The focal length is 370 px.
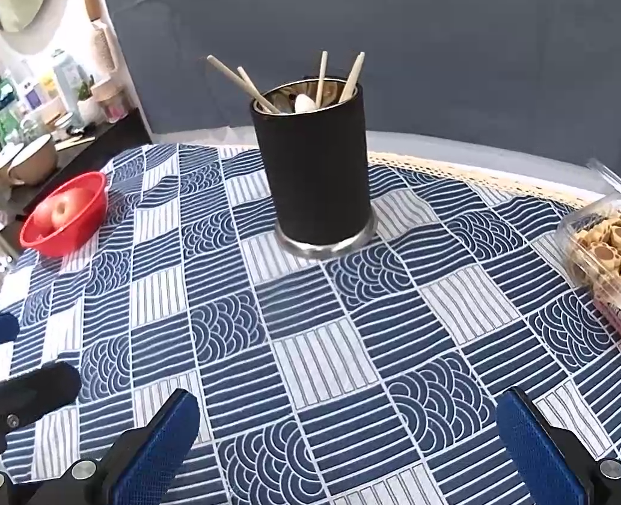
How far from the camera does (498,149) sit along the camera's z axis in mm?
491

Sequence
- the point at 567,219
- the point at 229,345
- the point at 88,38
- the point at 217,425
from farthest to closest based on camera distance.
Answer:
the point at 88,38 → the point at 567,219 → the point at 229,345 → the point at 217,425

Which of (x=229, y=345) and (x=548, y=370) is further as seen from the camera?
(x=229, y=345)

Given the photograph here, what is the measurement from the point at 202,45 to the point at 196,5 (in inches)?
3.17

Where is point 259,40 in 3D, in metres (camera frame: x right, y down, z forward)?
(-0.088, -0.344, 0.526)

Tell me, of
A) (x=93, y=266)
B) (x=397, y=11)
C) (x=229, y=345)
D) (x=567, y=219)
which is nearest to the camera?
(x=229, y=345)

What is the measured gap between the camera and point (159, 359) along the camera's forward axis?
1.092 ft

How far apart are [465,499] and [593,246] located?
0.28 metres

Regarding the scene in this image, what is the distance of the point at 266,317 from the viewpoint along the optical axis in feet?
1.15

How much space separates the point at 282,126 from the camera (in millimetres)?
304

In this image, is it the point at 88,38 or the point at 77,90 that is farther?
the point at 77,90

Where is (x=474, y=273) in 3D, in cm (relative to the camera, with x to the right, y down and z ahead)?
(16.3, 1.9, 34.3)

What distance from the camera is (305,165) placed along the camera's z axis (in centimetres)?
32.6

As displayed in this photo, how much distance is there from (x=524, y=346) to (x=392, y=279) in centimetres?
14.2

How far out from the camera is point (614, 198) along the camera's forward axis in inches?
13.28

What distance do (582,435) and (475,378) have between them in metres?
0.11

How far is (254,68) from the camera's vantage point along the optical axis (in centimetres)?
57.0

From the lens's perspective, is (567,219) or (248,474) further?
(567,219)

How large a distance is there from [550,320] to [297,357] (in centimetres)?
23.9

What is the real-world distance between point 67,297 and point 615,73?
2.600 ft

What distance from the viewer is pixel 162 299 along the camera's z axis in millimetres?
390

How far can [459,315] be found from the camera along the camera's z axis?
0.31 m

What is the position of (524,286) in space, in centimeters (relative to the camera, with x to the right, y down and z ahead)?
(21.2, 3.0, 32.3)
